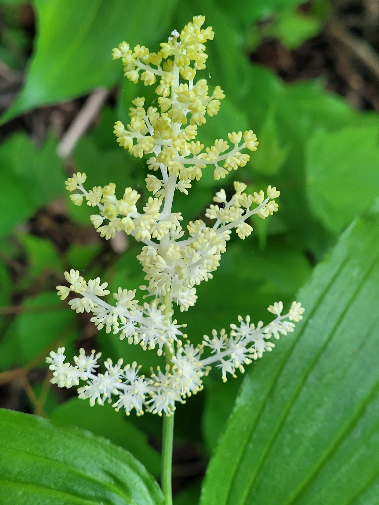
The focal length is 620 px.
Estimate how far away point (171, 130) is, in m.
0.137
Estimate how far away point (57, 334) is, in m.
0.236
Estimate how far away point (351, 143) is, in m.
0.228
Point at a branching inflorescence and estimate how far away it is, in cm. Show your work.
Location: (167, 240)
Edge pixels: (155, 412), (195, 18)
Size in pixels = sqrt((195 - 155)^2 + (412 - 18)^2) = 396 px
True size: about 9.1 cm
Depth = focal length * true size / size in pixels = 620 * 9.1 / 396 = 14.2 cm
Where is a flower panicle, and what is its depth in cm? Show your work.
Location: (175, 372)
Edge pixels: (58, 386), (300, 318)
Size in pixels = sqrt((300 - 58)^2 + (386 - 318)^2) = 251 px
True size: about 6.1 cm
Depth = focal length * true size / size in pixels = 620 * 6.1 / 251 = 15.1 cm
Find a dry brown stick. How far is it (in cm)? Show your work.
Location: (82, 121)
Edge pixels: (59, 155), (104, 88)
Size in pixels = sqrt((104 - 59)^2 + (155 - 88)^2) = 81 px
True size: about 4.1 cm
Depth = focal length * true size / size in pixels = 620 * 4.1 / 81 = 31.4 cm
